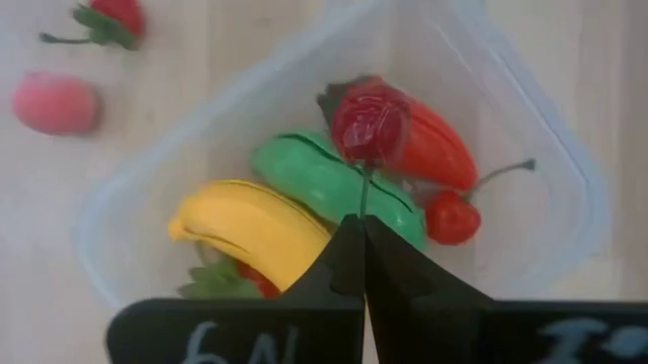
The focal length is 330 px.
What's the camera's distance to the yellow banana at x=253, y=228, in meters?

0.13 m

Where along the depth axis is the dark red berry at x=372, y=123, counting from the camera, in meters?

0.13 m

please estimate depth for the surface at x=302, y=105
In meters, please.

0.17 m

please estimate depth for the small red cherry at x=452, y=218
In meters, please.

0.14 m

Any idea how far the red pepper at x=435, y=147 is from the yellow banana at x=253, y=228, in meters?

0.08 m

